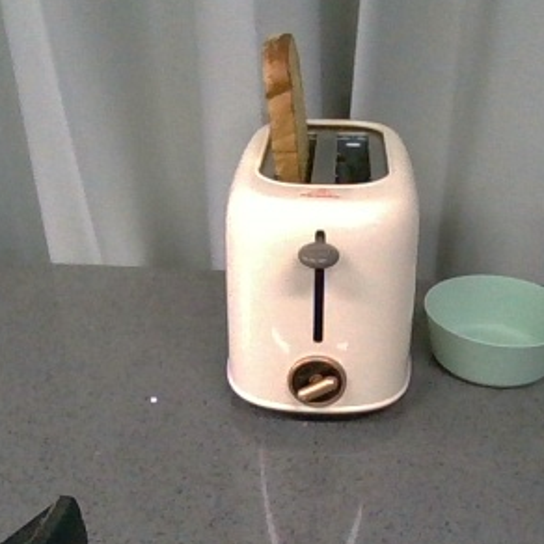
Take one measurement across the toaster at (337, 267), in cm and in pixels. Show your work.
Physical size ≈ 12.2 cm
Edge pixels: (226, 267), (414, 267)
Apparent size = 414 − 226 = 188 px
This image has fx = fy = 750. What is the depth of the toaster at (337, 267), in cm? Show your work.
Depth = focal length × physical size / apparent size = 750 × 12.2 / 188 = 48.7 cm
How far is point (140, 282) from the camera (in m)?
0.75
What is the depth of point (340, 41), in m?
0.64
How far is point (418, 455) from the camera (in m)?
0.51
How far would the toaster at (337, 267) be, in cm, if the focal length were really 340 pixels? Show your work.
Depth = focal length × physical size / apparent size = 340 × 12.2 / 188 = 22.1 cm
